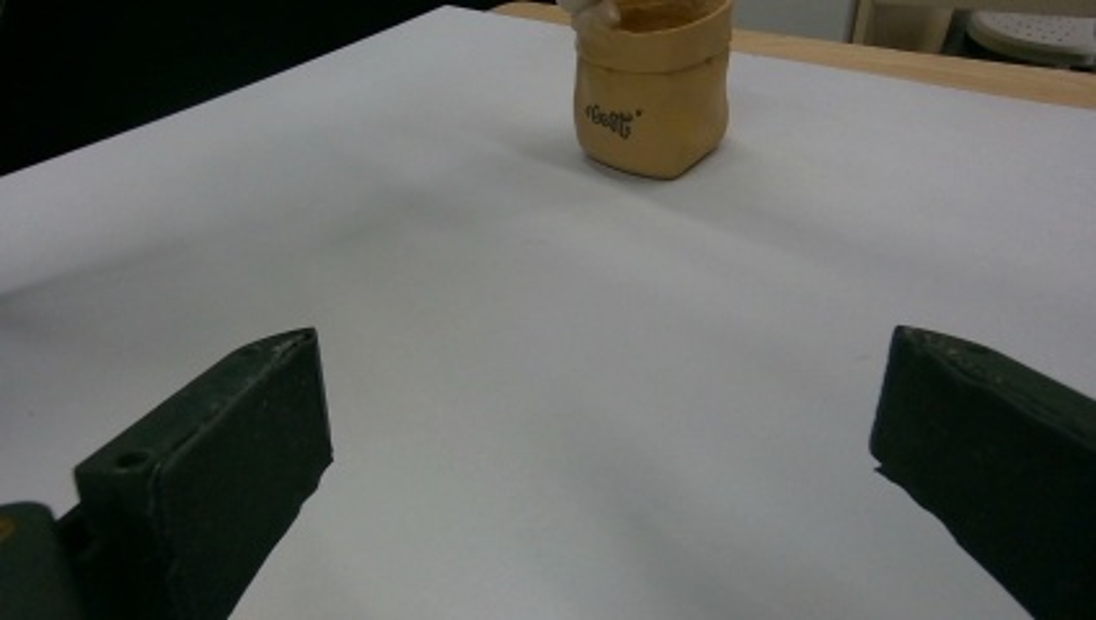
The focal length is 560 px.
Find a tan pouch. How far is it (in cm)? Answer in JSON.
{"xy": [652, 112], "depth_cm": 27.6}
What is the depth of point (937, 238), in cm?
23.4
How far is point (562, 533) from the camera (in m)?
0.166
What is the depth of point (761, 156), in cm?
30.5
